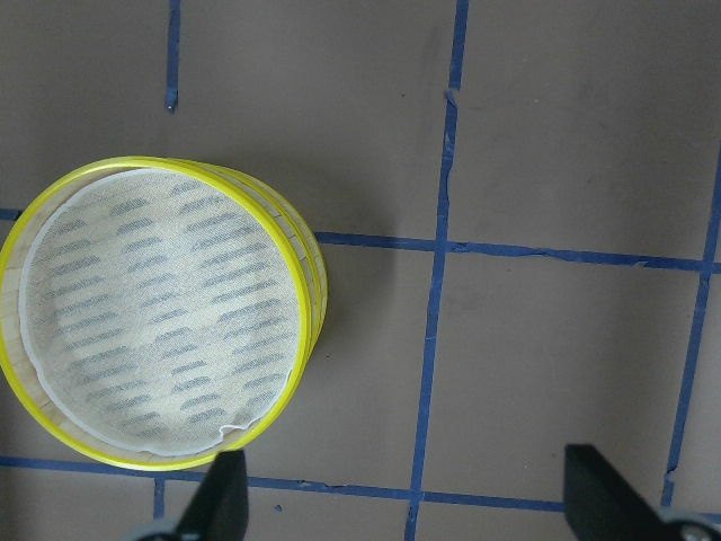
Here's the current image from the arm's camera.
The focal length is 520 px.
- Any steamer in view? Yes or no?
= yes
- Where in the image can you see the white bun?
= not in view
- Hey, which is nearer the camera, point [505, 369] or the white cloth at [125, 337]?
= white cloth at [125, 337]
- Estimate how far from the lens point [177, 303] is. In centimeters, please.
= 39.0
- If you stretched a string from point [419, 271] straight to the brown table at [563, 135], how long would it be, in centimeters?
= 16.9
